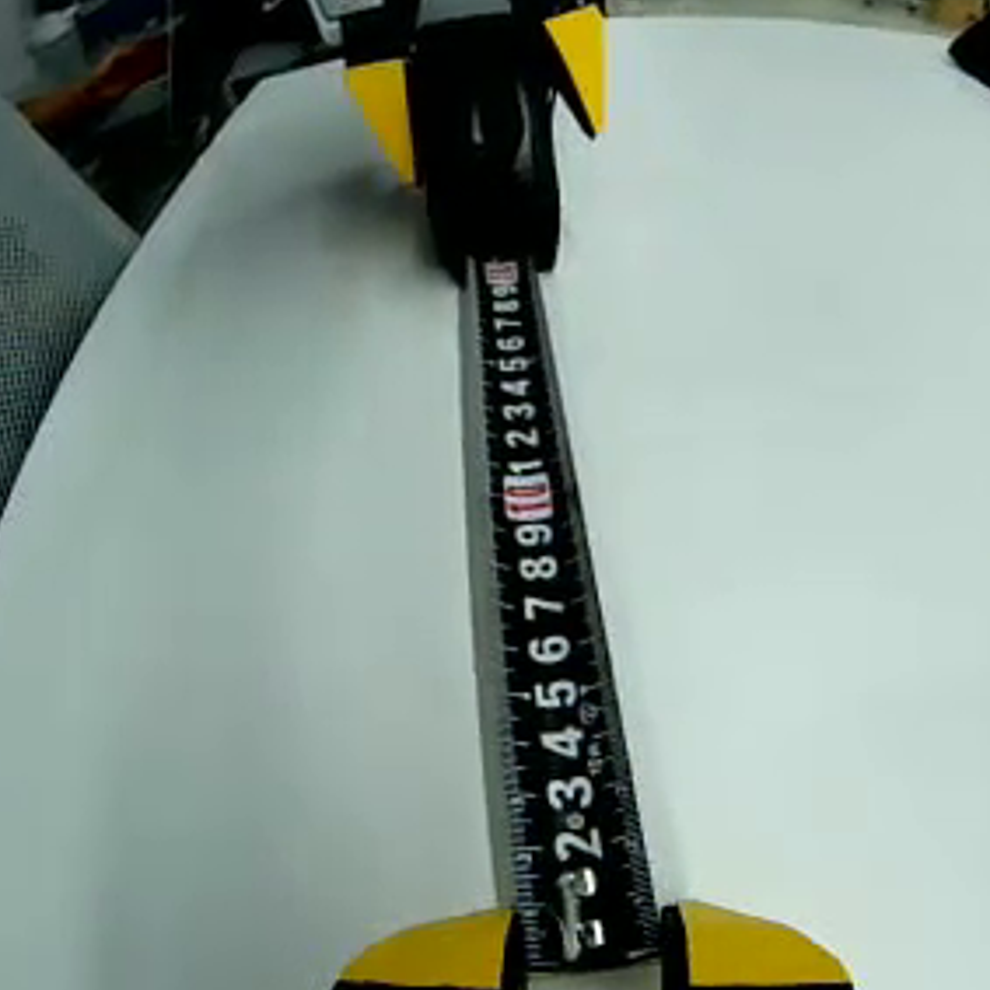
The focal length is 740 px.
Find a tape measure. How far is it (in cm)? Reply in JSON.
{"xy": [582, 897], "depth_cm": 11.7}
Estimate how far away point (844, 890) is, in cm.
12.5
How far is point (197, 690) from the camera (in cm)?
15.4
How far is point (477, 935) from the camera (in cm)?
9.0
